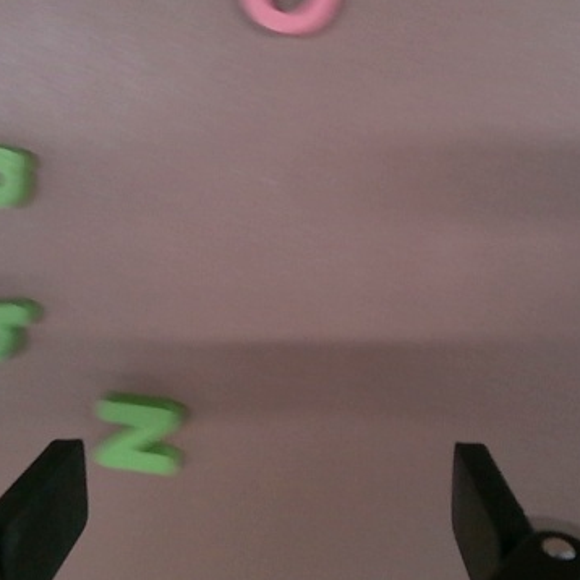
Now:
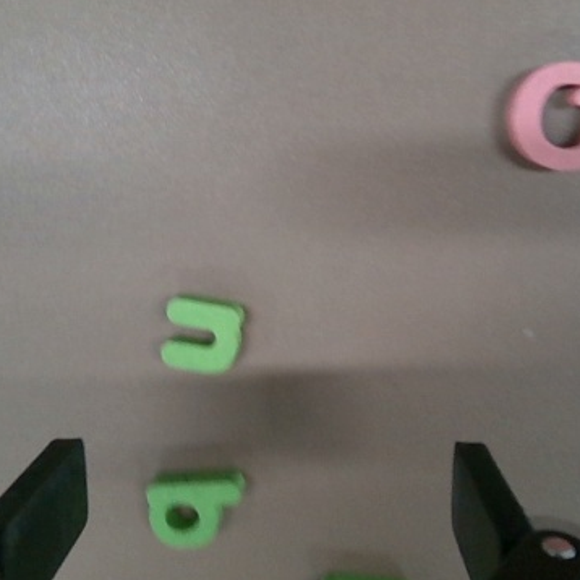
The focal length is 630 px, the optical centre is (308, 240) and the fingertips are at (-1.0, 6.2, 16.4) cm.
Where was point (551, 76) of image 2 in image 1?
out of view
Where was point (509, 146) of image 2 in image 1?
[240, 10]
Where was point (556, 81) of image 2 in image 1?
out of view
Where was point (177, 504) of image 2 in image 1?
out of view
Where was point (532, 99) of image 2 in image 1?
out of view
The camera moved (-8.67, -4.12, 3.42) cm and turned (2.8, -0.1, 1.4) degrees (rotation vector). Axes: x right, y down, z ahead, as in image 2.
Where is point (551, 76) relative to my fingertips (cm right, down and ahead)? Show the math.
Same point in image 1: out of view, so can't triangulate
Depth by eye ≈ 18.5 cm
Right of the camera = (x - centre x) * depth / focal length = (551 - 308) * 18.5 / 630 = 7.1 cm
Down from the camera = (y - centre y) * depth / focal length = (76 - 240) * 18.5 / 630 = -4.8 cm
Offset = (right, down, depth) - fingertips = (7.1, -4.8, 18.5) - (-1.0, 6.2, 16.4) = (8.1, -11.0, 2.1) cm
Between the fingers? no
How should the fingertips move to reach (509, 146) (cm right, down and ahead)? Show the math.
Same point in image 1: (240, 10)
Lens distortion: small
Corrected for the turn = (240, 10) rotated by (-2.8, 0.1, -1.4) degrees = (237, 46)
Parallax in x = 237 - 509 = -272 px
Pixels from centre = 237 - 308 = -71 px
Depth = (focal length * move right - pixels from centre * move ahead) / parallax = (630 * (-8.67) - (-71) * 3.42) / (-272) = (-5462.1 - (-242.82)) / (-272) = -5219.28 / (-272) = 19.2 cm
Right of the camera = (x - centre x) * depth / focal length = (509 - 308) * 19.2 / 630 = 6.1 cm
Down from the camera = (y - centre y) * depth / focal length = (146 - 240) * 19.2 / 630 = -2.9 cm
Offset = (right, down, depth) - fingertips = (6.1, -2.9, 19.2) - (-1.0, 6.2, 16.4) = (7.1, -9.1, 2.8) cm
Between the fingers? no
